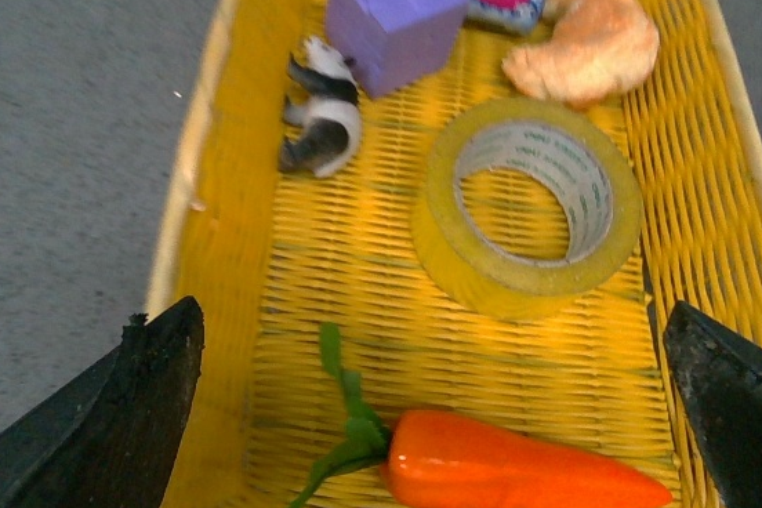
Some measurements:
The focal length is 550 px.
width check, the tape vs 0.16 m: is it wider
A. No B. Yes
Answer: A
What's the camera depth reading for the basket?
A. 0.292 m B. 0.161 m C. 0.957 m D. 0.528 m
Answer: A
